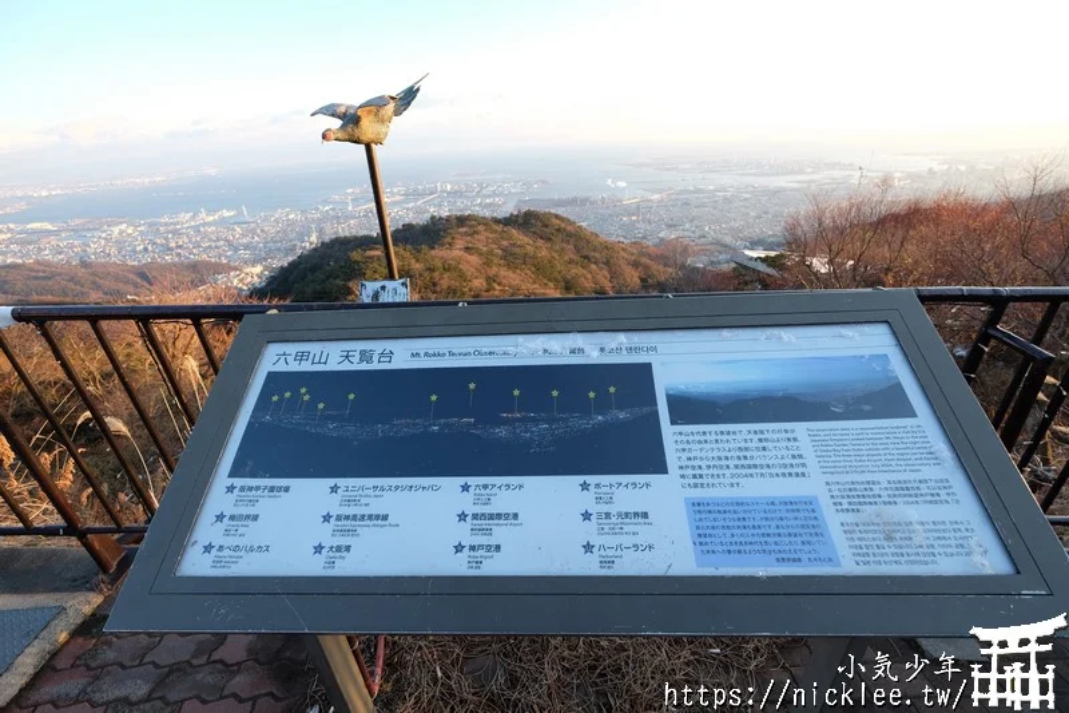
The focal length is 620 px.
Q: If you measured the night cityscape photo at (454, 424) with a tape, what would you get along its longest side?
a. 623 mm b. 943 mm
A: a
Q: Estimate the actual length of the dark photo panel at (789, 389).
a. 1671 mm b. 771 mm c. 3623 mm d. 355 mm
A: d
Q: How long is the blue information panel at (591, 456)?
a. 6259 mm b. 1919 mm c. 3466 mm d. 1063 mm
A: d
Q: In terms of distance to the camera, which is greater: the bird sculpture at (369, 117) or the blue information panel at (591, 456)?
a. the blue information panel b. the bird sculpture
A: b
